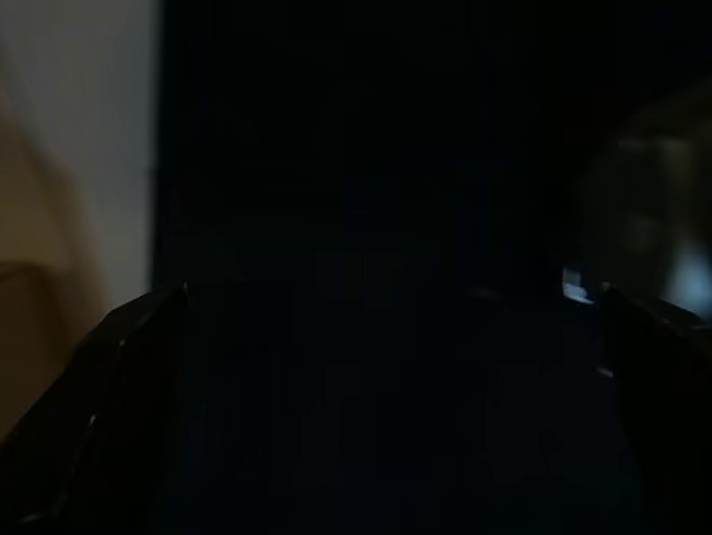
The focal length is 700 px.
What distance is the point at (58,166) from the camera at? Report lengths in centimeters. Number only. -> 74.1
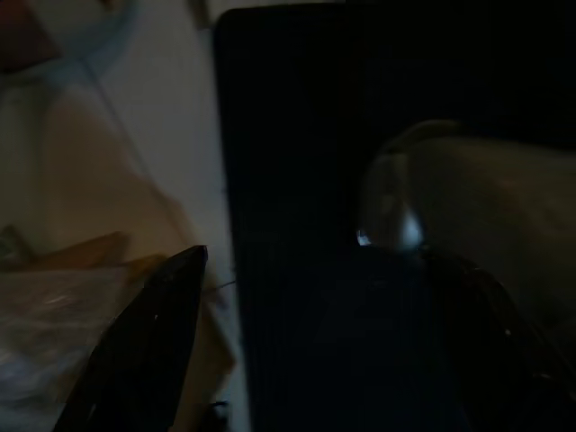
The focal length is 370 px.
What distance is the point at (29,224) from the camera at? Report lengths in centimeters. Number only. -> 78.7
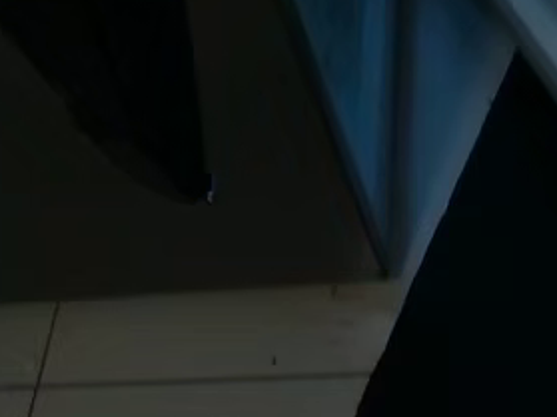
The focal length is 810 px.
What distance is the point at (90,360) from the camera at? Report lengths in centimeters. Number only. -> 99.1
